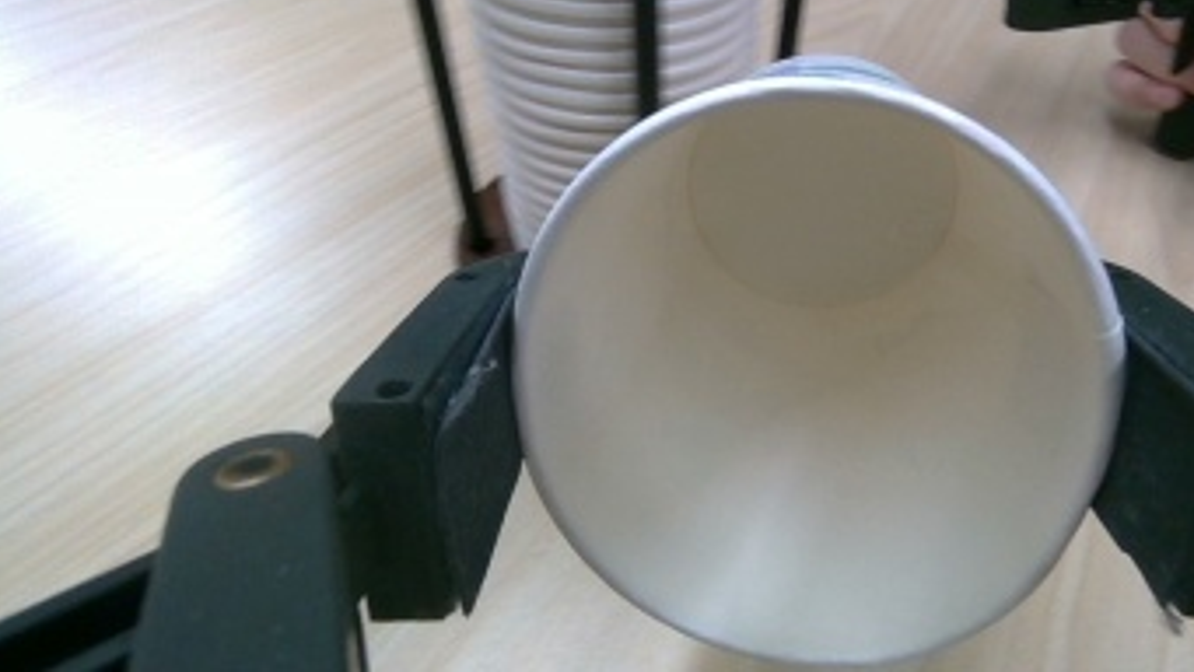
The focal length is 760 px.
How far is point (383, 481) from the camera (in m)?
0.066
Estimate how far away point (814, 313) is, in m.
0.139
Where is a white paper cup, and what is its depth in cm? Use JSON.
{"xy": [821, 330], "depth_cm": 13.2}
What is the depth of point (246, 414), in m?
0.193
